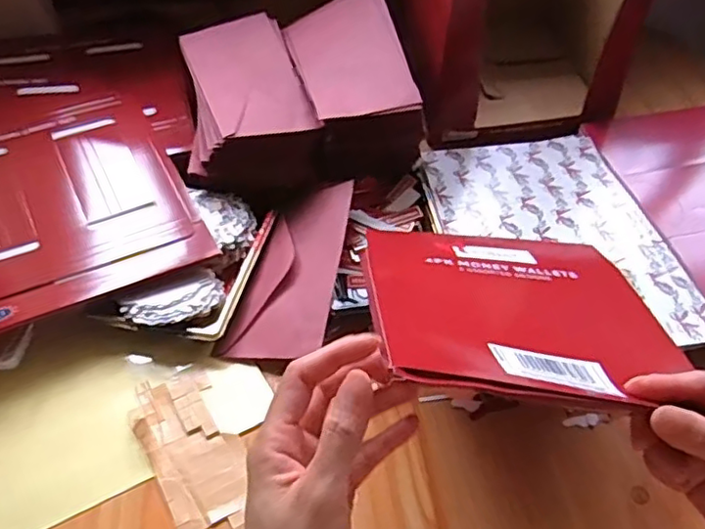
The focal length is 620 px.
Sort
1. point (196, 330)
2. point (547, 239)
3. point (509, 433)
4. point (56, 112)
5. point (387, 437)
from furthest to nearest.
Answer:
point (56, 112) > point (547, 239) > point (196, 330) > point (509, 433) > point (387, 437)

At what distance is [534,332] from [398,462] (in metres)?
0.13

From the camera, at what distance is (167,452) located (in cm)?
43.0

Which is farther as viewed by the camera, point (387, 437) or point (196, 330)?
point (196, 330)

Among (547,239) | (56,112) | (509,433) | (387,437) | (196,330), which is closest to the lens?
(387,437)

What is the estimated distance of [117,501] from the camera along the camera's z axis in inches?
16.08

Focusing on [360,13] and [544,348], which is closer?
[544,348]

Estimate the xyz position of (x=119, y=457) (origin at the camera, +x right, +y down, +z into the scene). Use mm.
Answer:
(-164, 137, 433)

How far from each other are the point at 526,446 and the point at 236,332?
0.772 ft

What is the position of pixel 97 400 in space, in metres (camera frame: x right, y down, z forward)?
(-0.191, 0.103, 0.464)

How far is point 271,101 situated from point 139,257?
186mm

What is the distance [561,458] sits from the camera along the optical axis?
1.364 ft

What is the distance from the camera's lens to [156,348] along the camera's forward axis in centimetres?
48.5

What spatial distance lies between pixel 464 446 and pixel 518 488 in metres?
0.04

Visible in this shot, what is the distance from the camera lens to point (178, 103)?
0.66 m

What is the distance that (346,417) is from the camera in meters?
0.28

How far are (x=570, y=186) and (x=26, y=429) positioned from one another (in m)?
0.50

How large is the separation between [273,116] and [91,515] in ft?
1.17

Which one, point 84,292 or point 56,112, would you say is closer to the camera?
point 84,292

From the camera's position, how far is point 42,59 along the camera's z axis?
0.72 metres

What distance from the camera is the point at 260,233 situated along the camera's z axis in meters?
0.55

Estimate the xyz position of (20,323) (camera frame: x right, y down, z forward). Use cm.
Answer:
(-24.7, 4.5, 46.9)

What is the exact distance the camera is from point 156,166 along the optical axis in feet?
1.92
